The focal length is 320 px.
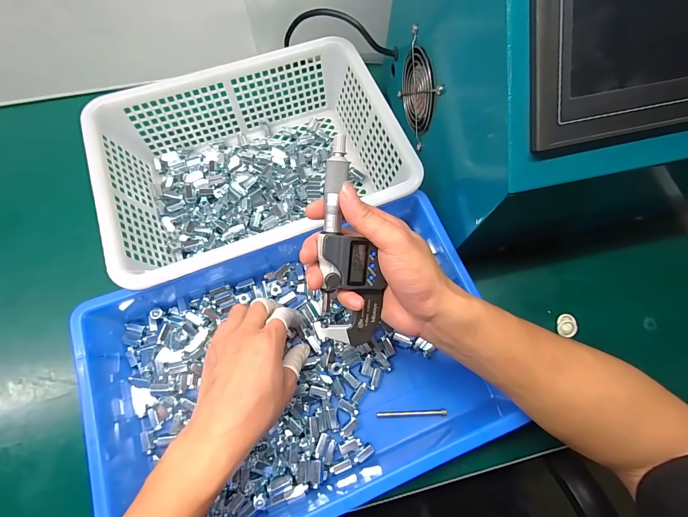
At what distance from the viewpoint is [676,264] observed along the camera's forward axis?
0.40 m

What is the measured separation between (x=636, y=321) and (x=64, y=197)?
0.70m

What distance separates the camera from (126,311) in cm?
35.3

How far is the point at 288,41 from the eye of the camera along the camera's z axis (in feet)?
1.38

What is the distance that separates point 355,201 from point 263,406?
0.562ft

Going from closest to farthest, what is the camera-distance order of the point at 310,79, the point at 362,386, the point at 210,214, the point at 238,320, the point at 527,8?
the point at 527,8
the point at 238,320
the point at 362,386
the point at 210,214
the point at 310,79

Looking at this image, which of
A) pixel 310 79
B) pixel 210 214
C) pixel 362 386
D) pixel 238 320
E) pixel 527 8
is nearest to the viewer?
pixel 527 8

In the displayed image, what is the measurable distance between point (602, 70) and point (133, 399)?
18.67 inches

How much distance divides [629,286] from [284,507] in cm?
44.8

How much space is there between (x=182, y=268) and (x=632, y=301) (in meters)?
0.50

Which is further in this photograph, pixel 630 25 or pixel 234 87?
pixel 234 87

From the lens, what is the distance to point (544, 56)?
8.29 inches

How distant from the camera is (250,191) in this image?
1.307 feet

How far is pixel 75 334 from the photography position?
0.29 meters

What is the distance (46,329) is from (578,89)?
0.54m

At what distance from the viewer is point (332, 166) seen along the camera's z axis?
0.813 ft

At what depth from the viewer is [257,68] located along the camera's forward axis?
0.39 metres

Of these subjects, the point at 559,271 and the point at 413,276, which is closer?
the point at 413,276

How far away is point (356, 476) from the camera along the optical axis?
30.4 centimetres

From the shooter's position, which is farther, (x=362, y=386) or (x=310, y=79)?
(x=310, y=79)

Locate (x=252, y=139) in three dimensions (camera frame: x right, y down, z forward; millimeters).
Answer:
(-126, -162, 444)

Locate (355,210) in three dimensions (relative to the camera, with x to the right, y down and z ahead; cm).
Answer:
(0.8, -3.4, 23.4)

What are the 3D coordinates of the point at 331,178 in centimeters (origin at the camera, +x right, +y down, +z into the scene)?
(-0.9, -6.2, 24.9)
